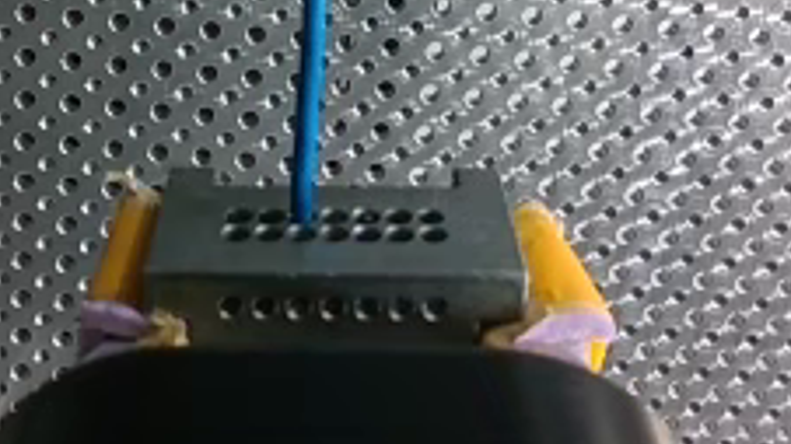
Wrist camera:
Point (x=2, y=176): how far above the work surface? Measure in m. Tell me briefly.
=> Relative to the work surface, the height of point (x=2, y=176) is 0.000 m.
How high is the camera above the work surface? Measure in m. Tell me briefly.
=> The camera is 0.445 m above the work surface.
